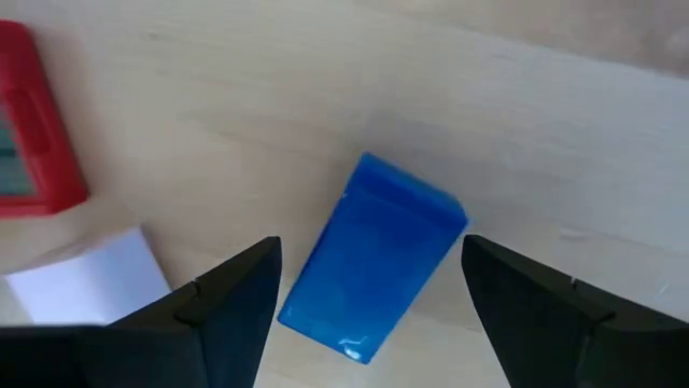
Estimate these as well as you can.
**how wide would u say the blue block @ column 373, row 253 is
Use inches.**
approximately 1.4 inches

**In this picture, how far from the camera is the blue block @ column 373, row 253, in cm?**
approximately 10.5 centimetres

